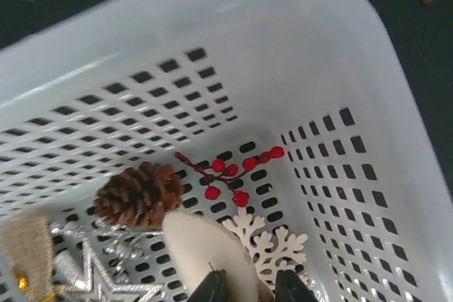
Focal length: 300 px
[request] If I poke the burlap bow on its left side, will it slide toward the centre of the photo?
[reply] Yes.
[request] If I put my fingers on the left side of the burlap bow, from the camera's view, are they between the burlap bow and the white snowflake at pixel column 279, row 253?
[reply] No.
